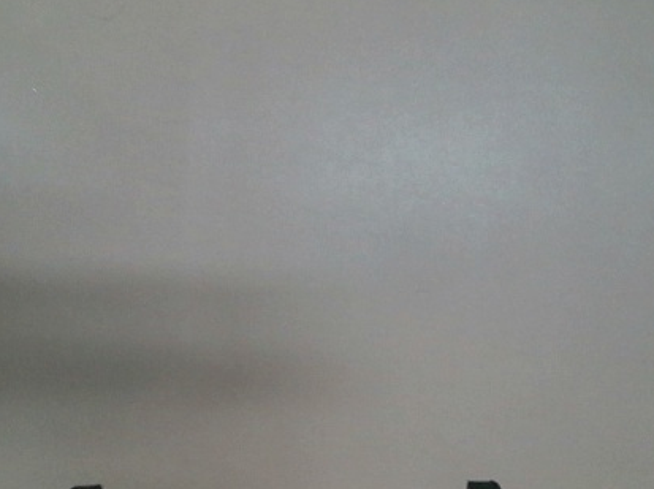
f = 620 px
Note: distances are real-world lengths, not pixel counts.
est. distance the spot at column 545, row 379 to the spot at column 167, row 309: 392 mm.
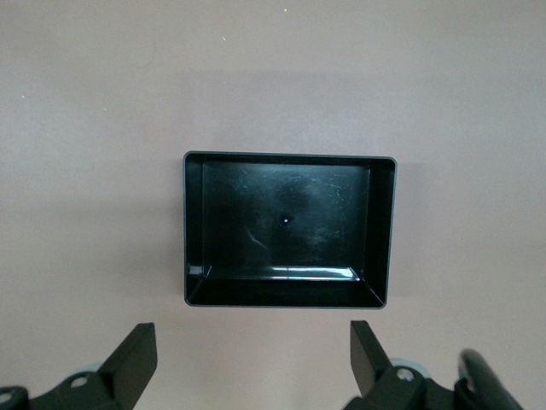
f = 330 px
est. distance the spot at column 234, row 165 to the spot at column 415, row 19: 403 mm.
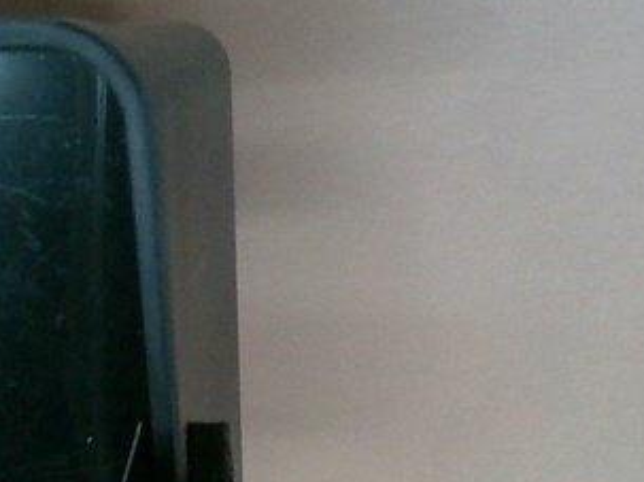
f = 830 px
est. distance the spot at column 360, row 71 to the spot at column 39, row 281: 144 mm.
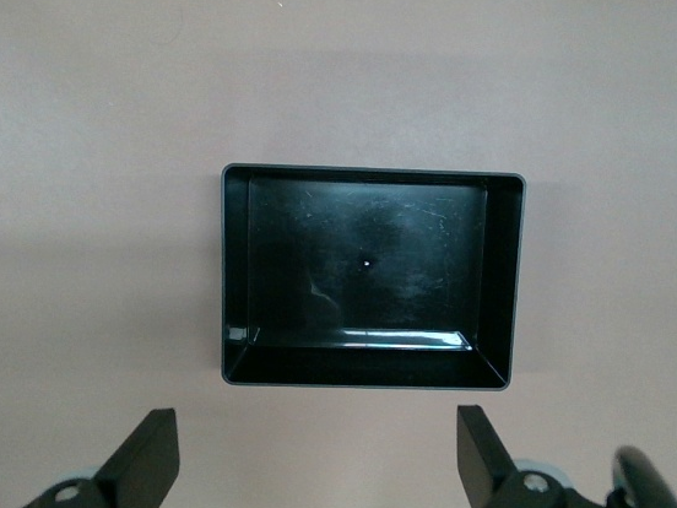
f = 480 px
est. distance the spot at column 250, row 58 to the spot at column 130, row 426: 502 mm.
